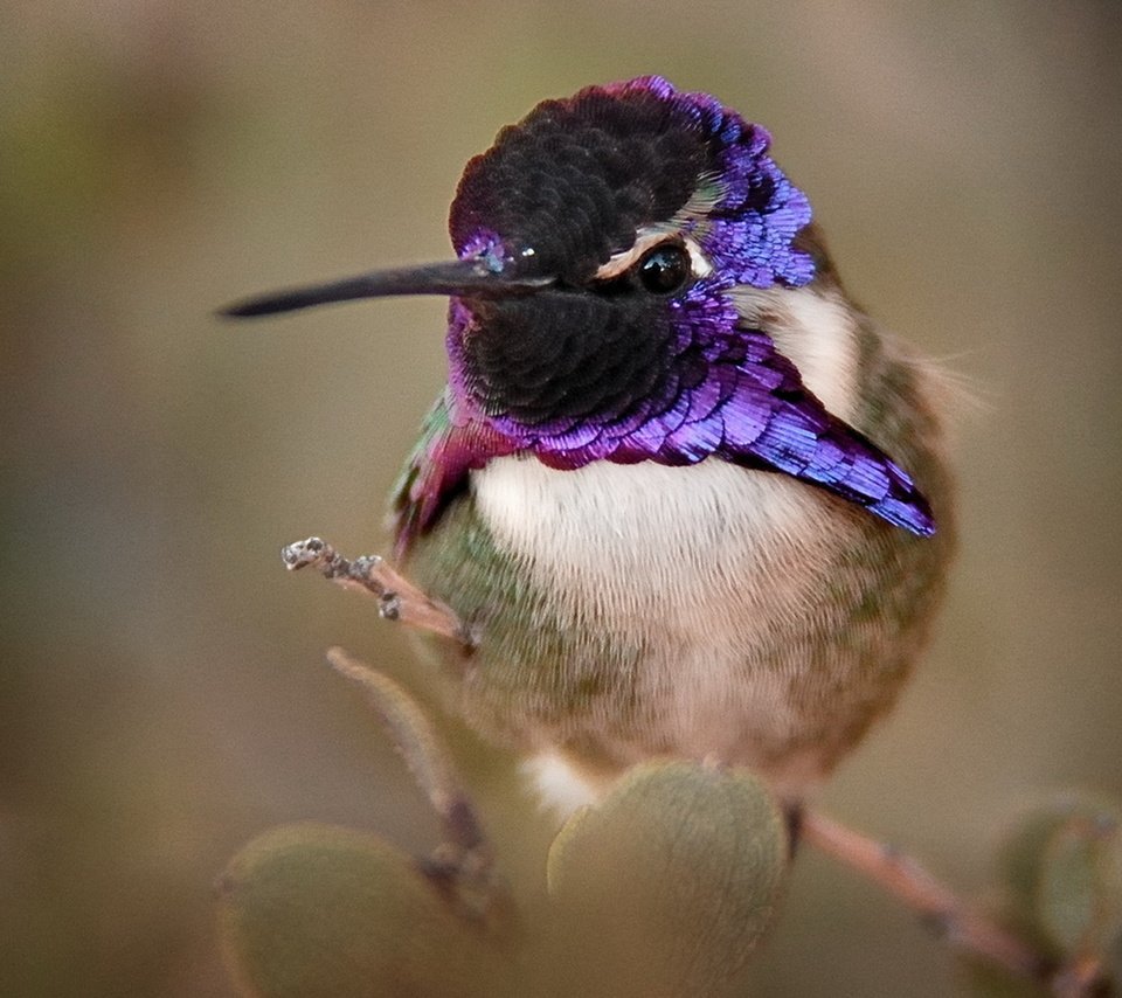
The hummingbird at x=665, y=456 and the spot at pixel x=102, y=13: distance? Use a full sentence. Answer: A straight line from the hummingbird at x=665, y=456 to the spot at pixel x=102, y=13 would be 45 millimetres long.
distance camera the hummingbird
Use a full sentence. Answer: The hummingbird sits 103 millimetres from the camera.
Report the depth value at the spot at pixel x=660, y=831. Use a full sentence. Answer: The estimated depth of the spot at pixel x=660, y=831 from the camera is 93 millimetres.
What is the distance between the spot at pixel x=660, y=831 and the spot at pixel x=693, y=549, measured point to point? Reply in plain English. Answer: Straight-line distance, the spot at pixel x=660, y=831 to the spot at pixel x=693, y=549: 19 millimetres.
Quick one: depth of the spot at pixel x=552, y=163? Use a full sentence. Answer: Looking through the camera, the spot at pixel x=552, y=163 is about 96 millimetres away.
